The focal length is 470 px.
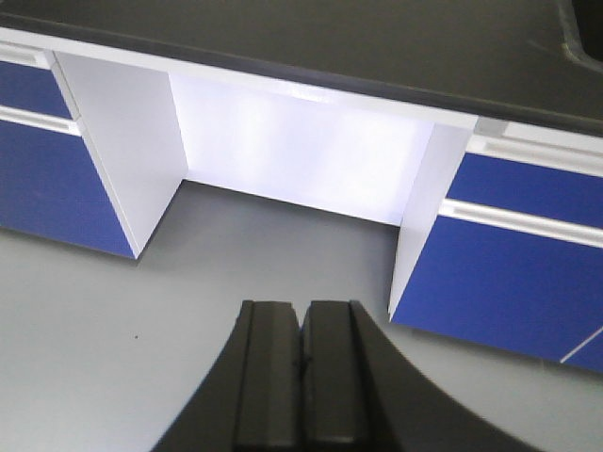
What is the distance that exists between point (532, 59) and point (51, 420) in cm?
114.4

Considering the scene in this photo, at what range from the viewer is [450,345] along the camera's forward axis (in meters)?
1.163

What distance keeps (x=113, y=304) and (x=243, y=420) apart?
1.229 m

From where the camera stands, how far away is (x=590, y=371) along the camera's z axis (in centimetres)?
112.9

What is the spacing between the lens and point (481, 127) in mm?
635

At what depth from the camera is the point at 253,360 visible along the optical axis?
0.093m

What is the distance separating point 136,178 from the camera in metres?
1.095

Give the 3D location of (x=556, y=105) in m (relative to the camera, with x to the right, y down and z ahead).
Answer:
(0.318, -0.130, 0.591)

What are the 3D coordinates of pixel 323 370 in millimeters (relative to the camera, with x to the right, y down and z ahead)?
(4, 32, 92)

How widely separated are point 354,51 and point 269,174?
0.719 m

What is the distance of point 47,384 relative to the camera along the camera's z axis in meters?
1.063

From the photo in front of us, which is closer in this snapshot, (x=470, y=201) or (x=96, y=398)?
(x=470, y=201)

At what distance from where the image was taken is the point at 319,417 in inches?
3.19

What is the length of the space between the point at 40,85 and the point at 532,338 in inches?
42.33

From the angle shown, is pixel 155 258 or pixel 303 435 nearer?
pixel 303 435

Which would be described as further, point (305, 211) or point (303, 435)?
point (305, 211)

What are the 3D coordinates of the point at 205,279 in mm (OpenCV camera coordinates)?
(-256, 185, 1246)

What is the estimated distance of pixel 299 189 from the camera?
53.26 inches

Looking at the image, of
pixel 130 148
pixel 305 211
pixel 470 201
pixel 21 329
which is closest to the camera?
pixel 470 201

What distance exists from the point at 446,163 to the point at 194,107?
687mm

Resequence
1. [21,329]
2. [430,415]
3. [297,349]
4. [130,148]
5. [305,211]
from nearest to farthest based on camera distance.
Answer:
[430,415] < [297,349] < [130,148] < [21,329] < [305,211]

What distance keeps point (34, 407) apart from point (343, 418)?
118.9 cm

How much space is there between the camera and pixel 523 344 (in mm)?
1043
